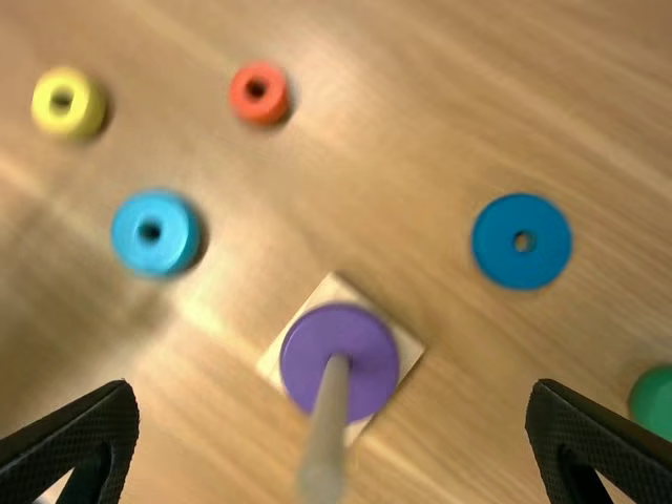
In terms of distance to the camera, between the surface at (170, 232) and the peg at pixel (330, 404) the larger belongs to the surface at (170, 232).
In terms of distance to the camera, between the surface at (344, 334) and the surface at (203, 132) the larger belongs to the surface at (203, 132).
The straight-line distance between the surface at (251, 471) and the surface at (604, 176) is 33.5 cm.
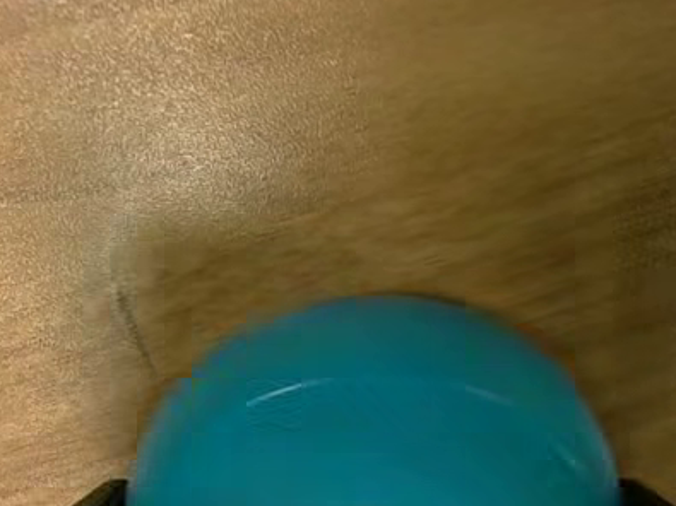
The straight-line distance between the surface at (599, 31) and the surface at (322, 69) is 3.2 cm.
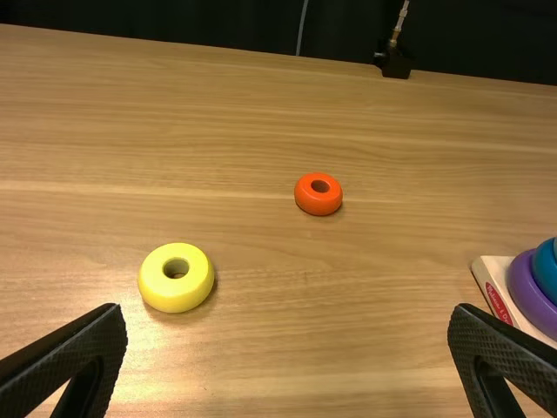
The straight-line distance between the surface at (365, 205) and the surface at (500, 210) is 14.7 cm.
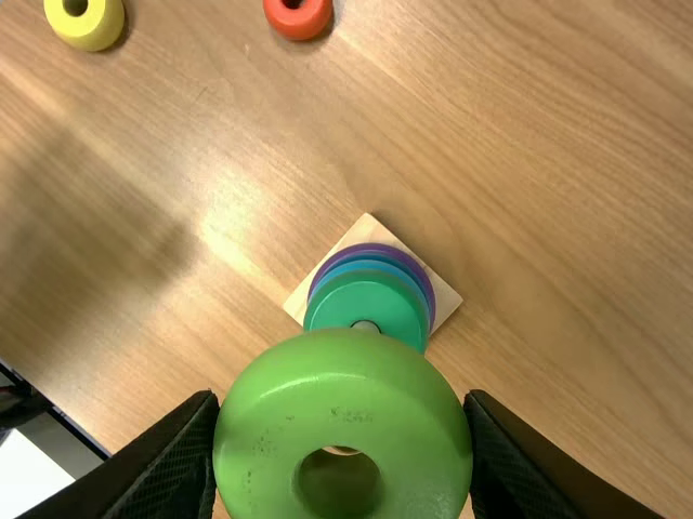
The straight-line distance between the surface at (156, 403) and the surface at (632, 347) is 33.6 cm.
